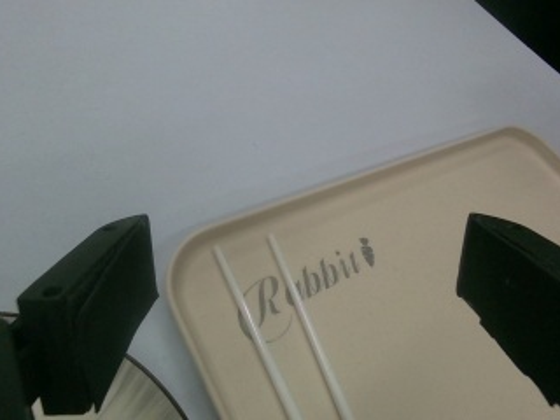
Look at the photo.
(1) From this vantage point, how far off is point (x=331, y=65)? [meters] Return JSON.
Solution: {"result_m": 0.354}
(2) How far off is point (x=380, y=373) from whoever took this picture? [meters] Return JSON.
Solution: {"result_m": 0.201}
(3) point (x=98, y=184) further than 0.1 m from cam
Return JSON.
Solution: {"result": true}
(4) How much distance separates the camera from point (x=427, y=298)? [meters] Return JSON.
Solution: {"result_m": 0.237}
